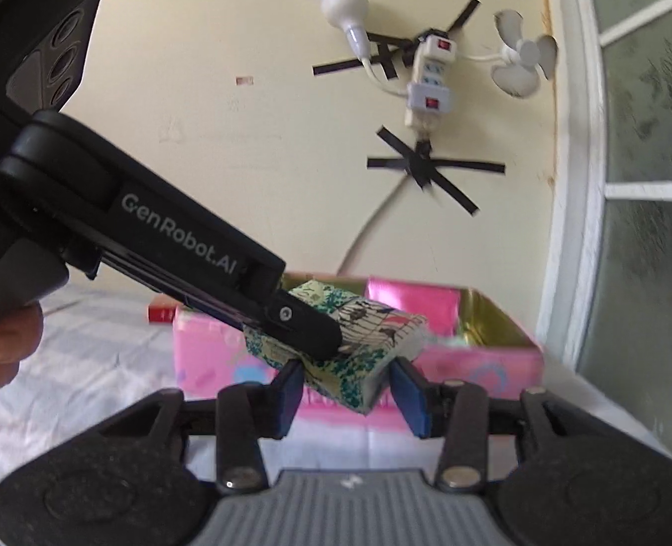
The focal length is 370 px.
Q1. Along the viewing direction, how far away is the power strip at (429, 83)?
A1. About 51.1 cm

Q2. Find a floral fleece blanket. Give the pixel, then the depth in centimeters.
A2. Can't see any floral fleece blanket

